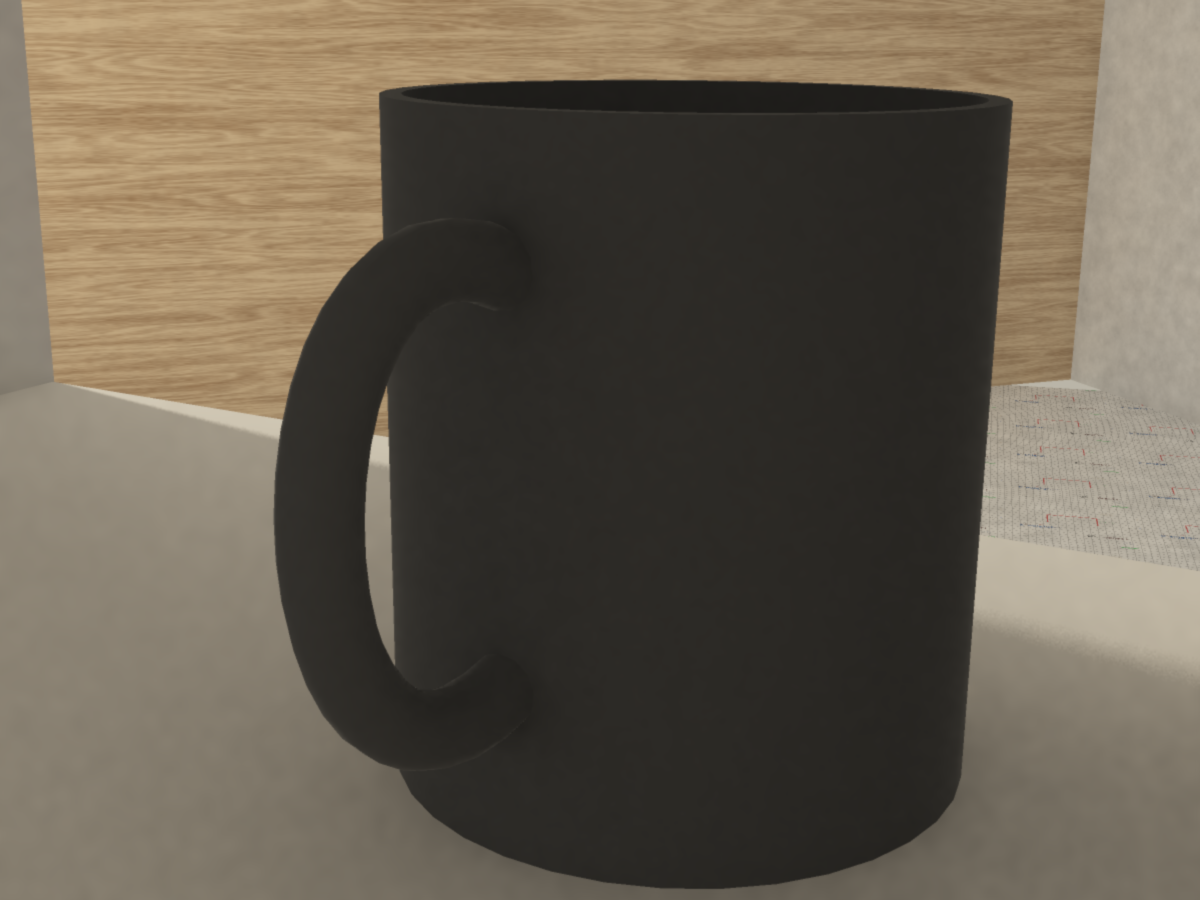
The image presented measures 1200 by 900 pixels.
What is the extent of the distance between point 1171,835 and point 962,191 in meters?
0.096

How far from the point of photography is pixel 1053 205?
4.663 meters

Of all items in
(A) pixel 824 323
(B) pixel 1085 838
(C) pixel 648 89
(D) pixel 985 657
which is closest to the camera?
(A) pixel 824 323

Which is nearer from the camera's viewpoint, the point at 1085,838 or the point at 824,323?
the point at 824,323

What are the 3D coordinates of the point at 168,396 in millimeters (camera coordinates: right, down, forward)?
(-1057, -131, 3894)

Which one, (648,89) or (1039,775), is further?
(648,89)

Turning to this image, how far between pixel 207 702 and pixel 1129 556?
3.241 m

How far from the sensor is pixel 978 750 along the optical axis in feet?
0.810

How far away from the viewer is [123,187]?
12.244ft

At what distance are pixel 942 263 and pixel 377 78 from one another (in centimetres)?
382.8

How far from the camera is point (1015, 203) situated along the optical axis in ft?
15.142

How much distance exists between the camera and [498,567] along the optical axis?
204 mm

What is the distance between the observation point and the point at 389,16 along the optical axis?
3.848 meters

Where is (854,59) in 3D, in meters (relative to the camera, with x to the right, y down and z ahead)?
(0.691, -1.060, 4.315)

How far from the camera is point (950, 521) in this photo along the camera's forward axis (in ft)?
0.693

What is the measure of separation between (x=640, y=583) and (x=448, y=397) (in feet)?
0.113

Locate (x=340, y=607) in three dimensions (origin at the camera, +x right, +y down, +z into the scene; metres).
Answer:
(-0.028, 0.017, 0.173)

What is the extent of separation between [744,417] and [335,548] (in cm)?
5.2

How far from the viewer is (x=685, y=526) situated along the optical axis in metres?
0.194

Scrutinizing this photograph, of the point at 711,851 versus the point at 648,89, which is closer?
the point at 711,851

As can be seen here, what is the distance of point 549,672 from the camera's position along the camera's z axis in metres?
0.204

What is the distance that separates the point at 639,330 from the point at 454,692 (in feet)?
0.167

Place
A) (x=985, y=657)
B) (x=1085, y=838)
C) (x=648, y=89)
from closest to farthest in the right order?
(x=1085, y=838) → (x=648, y=89) → (x=985, y=657)
